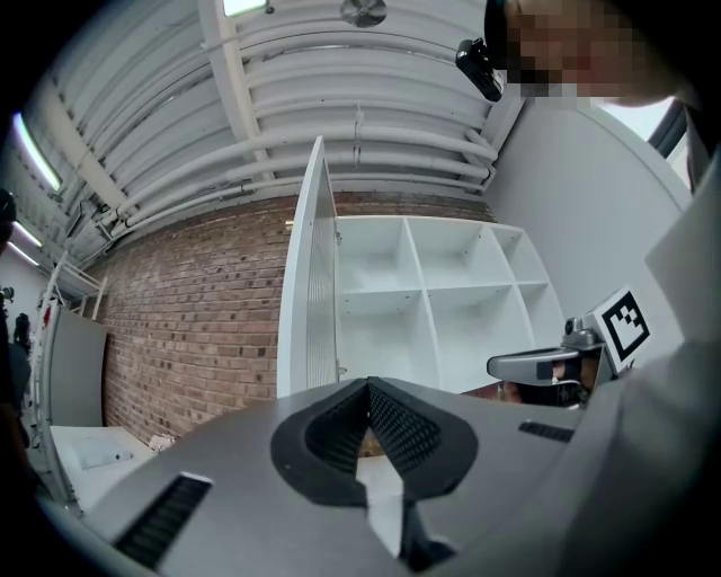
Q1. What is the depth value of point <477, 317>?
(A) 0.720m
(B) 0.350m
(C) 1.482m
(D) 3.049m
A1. A

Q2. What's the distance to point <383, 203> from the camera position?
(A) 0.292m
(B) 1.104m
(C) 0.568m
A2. B

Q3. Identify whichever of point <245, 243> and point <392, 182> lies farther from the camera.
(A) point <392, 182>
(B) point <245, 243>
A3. A

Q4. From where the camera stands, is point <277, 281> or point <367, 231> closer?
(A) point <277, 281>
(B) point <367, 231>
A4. B

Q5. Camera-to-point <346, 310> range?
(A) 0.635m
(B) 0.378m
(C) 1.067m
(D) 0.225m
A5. A

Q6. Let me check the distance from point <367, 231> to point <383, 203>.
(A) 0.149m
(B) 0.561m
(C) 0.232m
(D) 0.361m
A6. B

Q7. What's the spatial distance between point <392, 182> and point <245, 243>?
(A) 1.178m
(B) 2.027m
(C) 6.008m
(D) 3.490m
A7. A

